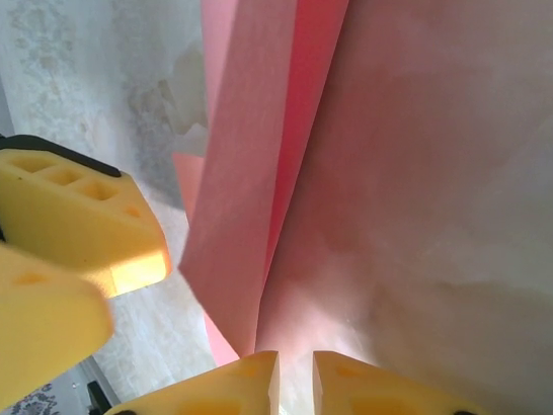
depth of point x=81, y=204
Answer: 0.105 meters.
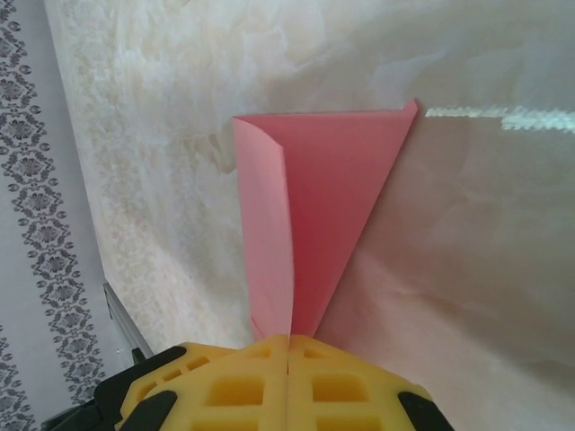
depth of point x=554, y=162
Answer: 0.070 meters.
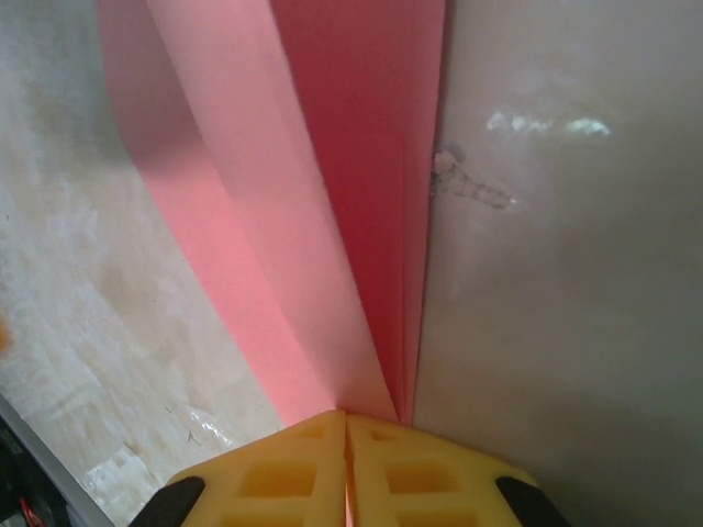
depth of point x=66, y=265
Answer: 0.171 meters.
